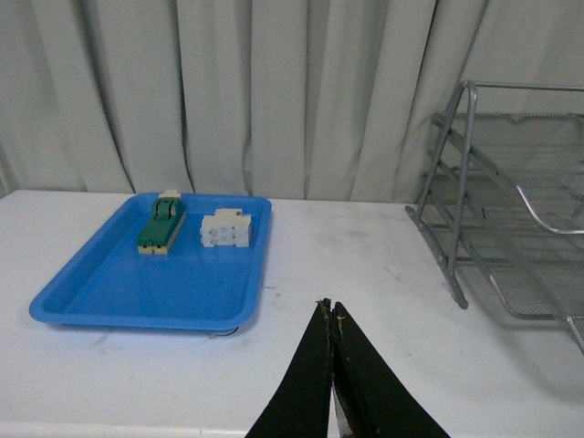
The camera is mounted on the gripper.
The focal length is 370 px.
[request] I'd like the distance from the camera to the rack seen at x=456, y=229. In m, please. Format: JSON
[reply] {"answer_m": 0.488}
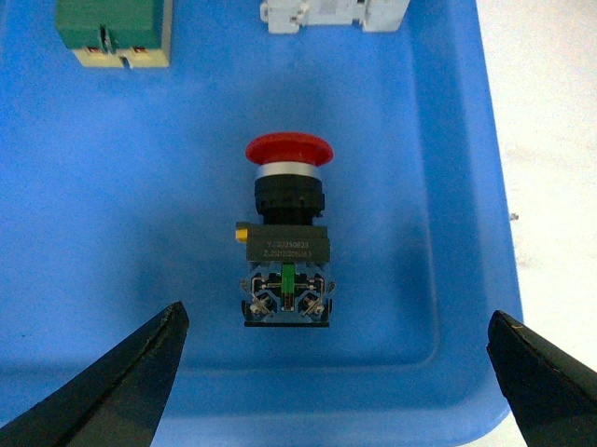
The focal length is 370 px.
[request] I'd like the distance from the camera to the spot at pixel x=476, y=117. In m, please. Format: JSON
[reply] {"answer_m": 0.164}
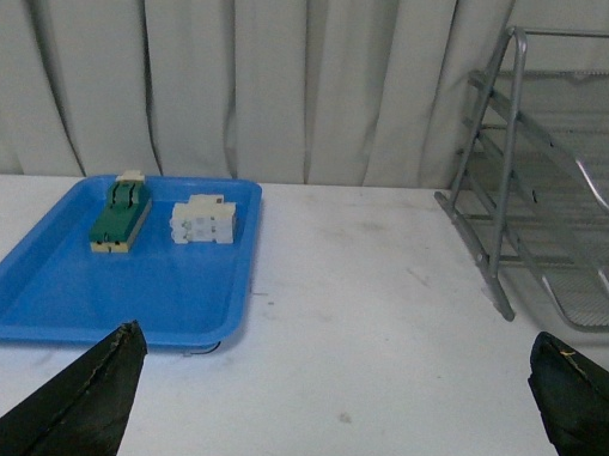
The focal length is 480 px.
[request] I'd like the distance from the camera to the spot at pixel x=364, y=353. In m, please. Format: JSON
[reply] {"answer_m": 0.448}
